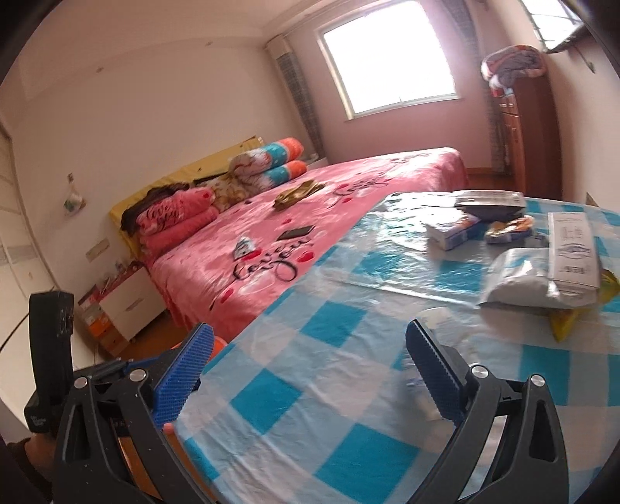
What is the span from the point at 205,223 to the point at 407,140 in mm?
2308

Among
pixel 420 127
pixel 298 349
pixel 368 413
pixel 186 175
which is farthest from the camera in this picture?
pixel 420 127

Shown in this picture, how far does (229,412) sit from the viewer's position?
18.4cm

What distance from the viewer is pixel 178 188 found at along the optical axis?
1.693 m

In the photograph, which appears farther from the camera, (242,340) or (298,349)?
(242,340)

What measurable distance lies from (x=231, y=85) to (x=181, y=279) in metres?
2.601

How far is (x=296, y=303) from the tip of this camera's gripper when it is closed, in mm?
175

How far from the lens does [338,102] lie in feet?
8.469

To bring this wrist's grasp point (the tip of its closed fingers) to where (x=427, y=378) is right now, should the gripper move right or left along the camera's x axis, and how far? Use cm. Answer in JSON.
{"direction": "right", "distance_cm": 4.7}

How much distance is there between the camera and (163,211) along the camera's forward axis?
1446mm

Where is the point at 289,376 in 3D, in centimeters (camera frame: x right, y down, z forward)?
(-2.2, 11.4, 20.7)

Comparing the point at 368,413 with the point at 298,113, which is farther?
the point at 298,113

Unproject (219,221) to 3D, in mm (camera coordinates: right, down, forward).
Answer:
(-689, -266, 1676)

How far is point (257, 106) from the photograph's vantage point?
8.421ft

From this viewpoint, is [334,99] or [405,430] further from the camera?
[334,99]

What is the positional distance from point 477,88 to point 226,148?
279.4cm

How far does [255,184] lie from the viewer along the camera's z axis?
2.046m

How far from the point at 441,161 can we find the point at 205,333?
1.374 meters

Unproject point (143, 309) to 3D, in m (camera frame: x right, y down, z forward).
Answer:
(-1.333, 0.412, 1.504)

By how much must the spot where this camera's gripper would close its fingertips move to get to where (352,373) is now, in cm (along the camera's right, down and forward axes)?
(3.4, 6.6, 6.1)

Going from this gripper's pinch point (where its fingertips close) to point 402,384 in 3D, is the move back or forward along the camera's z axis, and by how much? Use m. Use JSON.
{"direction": "forward", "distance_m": 0.035}

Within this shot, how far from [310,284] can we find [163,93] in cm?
268.8

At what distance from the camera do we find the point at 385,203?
0.477m

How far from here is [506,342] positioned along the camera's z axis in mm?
148

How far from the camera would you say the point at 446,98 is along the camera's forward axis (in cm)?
180.9

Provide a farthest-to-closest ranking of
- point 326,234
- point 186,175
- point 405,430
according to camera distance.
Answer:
1. point 186,175
2. point 326,234
3. point 405,430

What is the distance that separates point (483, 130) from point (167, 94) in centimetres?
331.0
